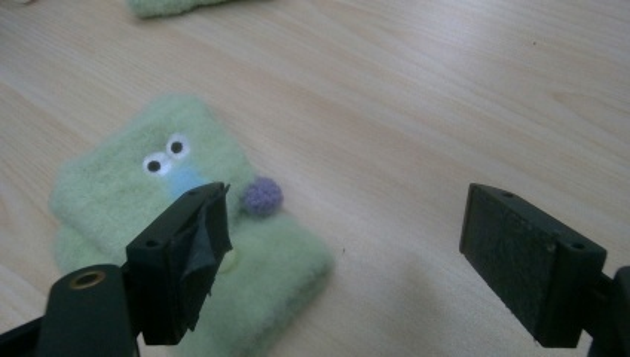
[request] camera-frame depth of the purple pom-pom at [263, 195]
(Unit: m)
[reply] 0.125 m
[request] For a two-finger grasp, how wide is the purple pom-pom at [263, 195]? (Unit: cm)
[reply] 1.6 cm
